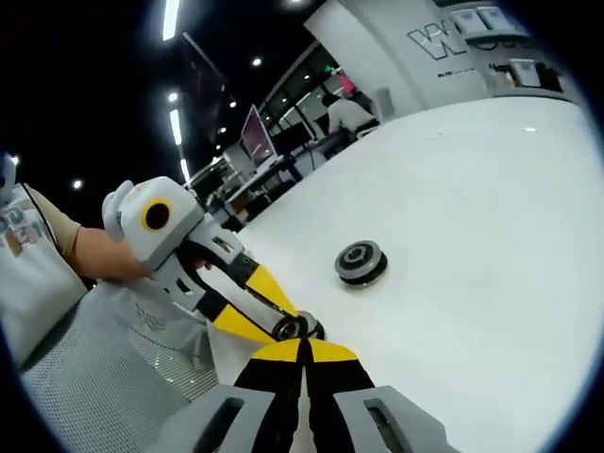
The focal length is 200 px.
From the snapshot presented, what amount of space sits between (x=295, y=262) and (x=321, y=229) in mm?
66

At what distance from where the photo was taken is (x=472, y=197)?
0.488ft

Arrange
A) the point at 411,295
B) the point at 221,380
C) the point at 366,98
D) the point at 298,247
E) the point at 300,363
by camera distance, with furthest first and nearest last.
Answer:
the point at 366,98 > the point at 298,247 > the point at 221,380 > the point at 411,295 > the point at 300,363

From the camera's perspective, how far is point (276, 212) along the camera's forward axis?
0.524 meters

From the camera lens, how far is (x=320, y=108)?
10.592 feet

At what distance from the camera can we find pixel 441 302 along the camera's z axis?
102 millimetres

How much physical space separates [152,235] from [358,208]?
0.832 feet

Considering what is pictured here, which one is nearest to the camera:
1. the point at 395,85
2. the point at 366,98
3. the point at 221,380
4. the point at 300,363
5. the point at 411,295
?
the point at 300,363

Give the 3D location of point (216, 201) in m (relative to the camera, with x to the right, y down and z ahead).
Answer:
(-1.648, -0.720, 3.439)

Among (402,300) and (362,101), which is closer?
(402,300)

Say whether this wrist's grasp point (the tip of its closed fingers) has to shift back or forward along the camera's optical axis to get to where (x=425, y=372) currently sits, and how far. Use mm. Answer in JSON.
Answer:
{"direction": "back", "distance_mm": 50}

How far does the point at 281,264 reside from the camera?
0.271m

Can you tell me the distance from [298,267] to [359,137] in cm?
185.0

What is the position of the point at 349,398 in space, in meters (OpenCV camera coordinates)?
(0.015, 0.052, 0.048)

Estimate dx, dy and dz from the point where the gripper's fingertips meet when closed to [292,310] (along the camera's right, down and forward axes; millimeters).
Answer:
(-13, -9, 16)

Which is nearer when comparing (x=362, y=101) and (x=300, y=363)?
(x=300, y=363)

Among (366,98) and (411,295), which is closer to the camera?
(411,295)

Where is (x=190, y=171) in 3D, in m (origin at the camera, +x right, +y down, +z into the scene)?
(-2.754, -1.654, 4.036)

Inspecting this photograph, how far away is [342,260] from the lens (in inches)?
6.68

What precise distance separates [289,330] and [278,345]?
49 millimetres

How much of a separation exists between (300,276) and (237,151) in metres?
5.025

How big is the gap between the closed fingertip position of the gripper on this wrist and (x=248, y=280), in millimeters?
59

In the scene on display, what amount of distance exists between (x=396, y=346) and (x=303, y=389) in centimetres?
6.7

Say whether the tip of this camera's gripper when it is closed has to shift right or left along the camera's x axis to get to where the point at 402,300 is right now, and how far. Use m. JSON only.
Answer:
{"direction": "right", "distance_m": 0.065}

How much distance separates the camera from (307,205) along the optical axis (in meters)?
0.422

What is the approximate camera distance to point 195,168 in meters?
4.116

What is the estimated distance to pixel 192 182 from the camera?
4055 mm
